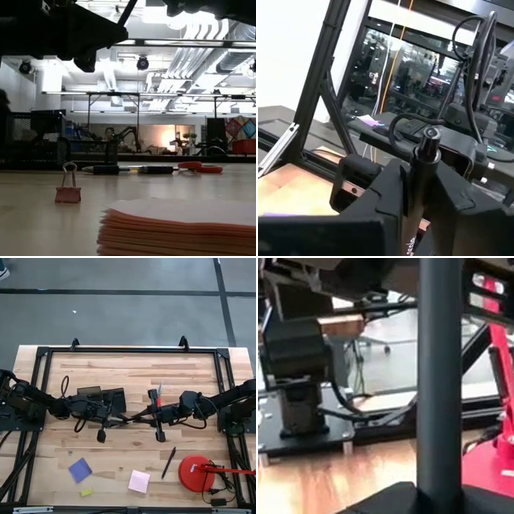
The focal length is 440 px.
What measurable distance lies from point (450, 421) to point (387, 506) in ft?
0.081

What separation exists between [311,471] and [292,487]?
3.9 cm

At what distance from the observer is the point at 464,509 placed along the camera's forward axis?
0.087 metres

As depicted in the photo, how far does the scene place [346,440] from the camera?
57.4cm

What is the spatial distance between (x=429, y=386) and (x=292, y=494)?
0.429 meters

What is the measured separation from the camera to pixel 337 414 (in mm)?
604

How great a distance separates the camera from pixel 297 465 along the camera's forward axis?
552 millimetres

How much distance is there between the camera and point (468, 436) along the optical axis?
0.591 metres

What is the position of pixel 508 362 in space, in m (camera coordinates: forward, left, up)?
(0.471, -0.131, 0.024)

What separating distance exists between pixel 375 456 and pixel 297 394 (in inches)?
5.03

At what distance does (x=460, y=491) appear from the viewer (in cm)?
9.2

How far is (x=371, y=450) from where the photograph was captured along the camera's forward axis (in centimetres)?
57.7

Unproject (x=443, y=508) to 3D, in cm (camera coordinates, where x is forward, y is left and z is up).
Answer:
(8.9, -1.2, -2.5)

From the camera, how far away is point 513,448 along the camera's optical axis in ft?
1.496

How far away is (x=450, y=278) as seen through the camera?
0.095 meters

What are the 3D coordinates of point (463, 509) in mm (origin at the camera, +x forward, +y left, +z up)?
(88, -16, -25)
